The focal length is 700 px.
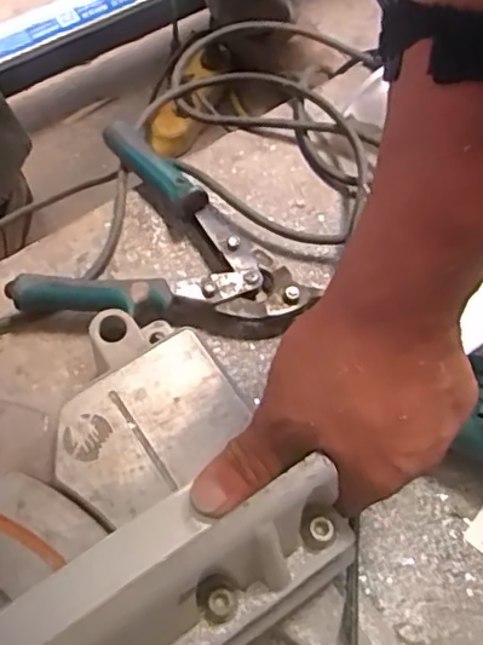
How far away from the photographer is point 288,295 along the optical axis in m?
0.449

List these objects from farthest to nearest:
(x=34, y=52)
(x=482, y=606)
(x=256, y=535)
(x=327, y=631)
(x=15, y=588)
(x=34, y=52) > (x=482, y=606) > (x=327, y=631) > (x=15, y=588) > (x=256, y=535)

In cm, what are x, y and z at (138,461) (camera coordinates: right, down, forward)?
(-5.0, 6.8, 34.1)

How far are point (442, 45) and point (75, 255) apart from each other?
309 millimetres

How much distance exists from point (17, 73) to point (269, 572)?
29.75 inches

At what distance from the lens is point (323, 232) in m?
0.498

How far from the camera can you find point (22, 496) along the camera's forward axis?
33.0 cm

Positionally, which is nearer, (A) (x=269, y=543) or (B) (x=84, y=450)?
(A) (x=269, y=543)

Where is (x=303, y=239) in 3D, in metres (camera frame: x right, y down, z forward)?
(0.043, -0.058, 0.489)

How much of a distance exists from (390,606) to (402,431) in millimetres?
157

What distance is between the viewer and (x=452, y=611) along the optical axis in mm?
395

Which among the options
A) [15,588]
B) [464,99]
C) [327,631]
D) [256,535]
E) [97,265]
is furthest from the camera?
[97,265]

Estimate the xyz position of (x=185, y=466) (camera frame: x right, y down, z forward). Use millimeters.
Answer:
(-27, 70, 341)

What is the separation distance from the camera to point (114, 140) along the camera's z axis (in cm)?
50.3

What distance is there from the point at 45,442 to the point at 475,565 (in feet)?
0.821

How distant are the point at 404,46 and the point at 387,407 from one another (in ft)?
0.439

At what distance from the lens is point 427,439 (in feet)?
0.968

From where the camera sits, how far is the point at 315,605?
1.159 ft

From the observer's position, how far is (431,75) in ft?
0.763

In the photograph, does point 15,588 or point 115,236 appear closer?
point 15,588

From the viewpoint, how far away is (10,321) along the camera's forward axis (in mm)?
448

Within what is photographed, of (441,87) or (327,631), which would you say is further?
(327,631)

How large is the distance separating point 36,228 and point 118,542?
22.45 inches
